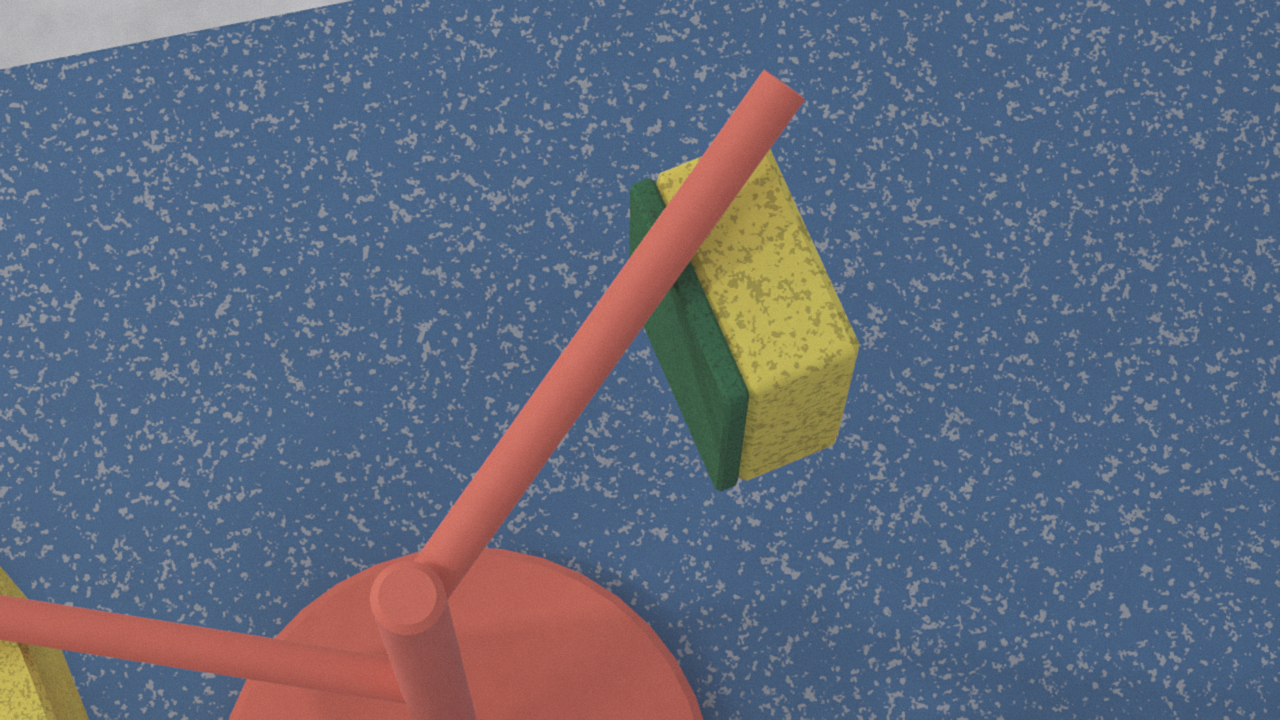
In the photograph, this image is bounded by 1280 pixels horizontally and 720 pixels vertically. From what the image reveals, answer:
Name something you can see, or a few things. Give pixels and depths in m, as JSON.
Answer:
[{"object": "sponge", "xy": [750, 330], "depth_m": 0.798}]

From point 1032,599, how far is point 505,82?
24.4cm

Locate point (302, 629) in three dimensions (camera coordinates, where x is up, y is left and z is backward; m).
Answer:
(-0.085, 0.106, -1.096)

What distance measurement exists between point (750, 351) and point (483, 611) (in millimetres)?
321

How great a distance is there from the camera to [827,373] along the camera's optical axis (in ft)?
2.638

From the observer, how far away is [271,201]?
1.149 meters

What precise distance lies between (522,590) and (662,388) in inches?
3.30

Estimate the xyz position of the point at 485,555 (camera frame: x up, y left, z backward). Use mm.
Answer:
(-62, 49, -1103)

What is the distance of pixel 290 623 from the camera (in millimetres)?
1099

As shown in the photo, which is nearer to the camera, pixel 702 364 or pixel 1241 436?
pixel 702 364

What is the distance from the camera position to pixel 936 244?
1.146 metres

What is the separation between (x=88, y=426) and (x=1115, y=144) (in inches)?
13.76

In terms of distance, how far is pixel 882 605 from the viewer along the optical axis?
43.83 inches

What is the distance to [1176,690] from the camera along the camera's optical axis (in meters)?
1.106

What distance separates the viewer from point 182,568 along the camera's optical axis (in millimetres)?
1116

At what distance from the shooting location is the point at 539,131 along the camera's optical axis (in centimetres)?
115.5

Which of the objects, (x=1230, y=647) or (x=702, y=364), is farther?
(x=1230, y=647)

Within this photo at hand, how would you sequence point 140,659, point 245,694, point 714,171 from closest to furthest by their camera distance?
point 714,171, point 140,659, point 245,694
